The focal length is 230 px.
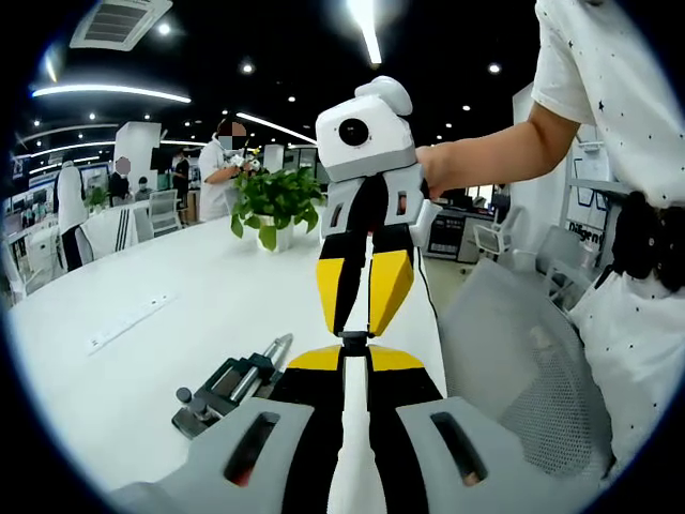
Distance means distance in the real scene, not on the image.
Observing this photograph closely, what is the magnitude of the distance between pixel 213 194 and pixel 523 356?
1742 mm

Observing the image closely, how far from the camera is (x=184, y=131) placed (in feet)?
12.33

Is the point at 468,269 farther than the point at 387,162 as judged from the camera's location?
Yes

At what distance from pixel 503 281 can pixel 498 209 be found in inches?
99.42

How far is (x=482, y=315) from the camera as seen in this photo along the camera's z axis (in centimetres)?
31.4

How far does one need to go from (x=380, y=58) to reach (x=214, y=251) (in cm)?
203.8

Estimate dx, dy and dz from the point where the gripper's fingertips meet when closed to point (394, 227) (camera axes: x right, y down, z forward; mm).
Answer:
(26, -74, 33)

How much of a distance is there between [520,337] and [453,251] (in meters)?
2.74

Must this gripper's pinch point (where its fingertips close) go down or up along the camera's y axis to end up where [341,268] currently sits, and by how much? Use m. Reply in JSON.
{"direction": "up", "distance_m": 0.047}

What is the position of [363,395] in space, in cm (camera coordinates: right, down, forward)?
(1.9, 20.2, 26.8)

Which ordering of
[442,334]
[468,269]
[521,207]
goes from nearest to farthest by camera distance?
[442,334] → [521,207] → [468,269]

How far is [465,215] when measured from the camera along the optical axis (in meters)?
2.56

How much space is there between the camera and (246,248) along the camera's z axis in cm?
79.9

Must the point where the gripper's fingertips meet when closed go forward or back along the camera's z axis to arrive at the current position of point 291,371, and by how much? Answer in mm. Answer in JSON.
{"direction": "back", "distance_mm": 33}

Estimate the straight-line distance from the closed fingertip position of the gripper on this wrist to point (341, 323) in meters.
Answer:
0.02

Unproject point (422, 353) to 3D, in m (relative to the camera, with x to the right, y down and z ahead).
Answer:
(0.126, 0.180, 0.351)

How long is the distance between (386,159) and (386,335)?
0.33 meters

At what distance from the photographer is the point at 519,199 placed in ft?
6.54

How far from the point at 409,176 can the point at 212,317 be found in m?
0.44

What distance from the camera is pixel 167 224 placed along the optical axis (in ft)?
6.76

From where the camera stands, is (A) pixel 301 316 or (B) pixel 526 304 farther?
(A) pixel 301 316

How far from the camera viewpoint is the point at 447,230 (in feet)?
8.79

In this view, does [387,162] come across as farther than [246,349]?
No

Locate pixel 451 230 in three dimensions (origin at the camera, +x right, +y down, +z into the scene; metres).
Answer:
(1.285, -0.249, 2.665)

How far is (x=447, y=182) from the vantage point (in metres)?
0.25

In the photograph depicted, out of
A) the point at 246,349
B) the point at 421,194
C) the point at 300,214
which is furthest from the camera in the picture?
the point at 300,214

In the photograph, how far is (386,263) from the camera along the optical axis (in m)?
0.14
